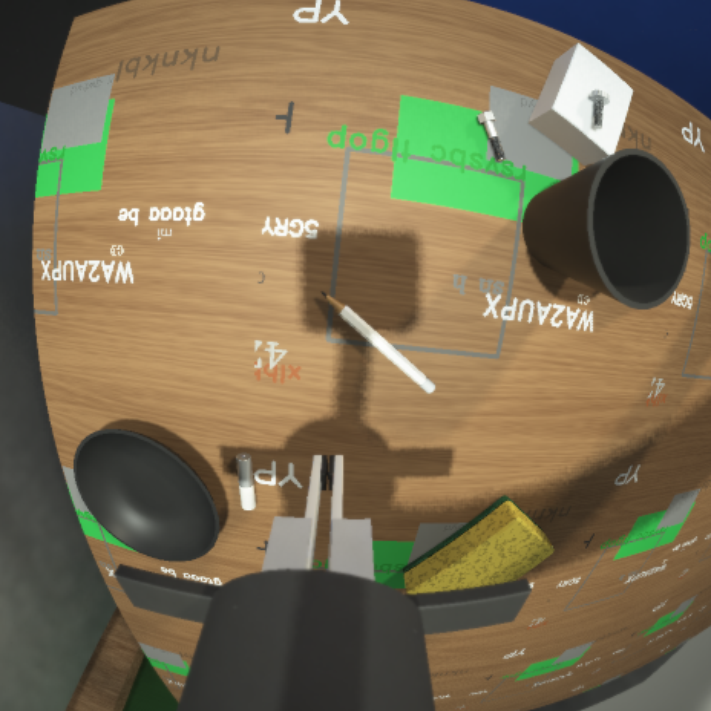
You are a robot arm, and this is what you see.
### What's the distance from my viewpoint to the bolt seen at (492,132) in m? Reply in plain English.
Roughly 0.175 m from the viewpoint.

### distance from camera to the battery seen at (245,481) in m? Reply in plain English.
It's roughly 0.232 m from the lens.

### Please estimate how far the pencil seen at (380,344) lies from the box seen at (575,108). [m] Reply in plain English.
Estimated: 0.183 m.

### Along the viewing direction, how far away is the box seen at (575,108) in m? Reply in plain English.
Estimated at 0.148 m.

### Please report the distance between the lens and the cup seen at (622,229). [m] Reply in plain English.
Close to 0.166 m.

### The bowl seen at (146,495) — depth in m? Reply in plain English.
I'd estimate 0.244 m.

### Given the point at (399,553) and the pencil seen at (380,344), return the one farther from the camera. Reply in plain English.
The point at (399,553) sits farther back.

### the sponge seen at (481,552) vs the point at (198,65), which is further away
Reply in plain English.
The sponge seen at (481,552), by depth.

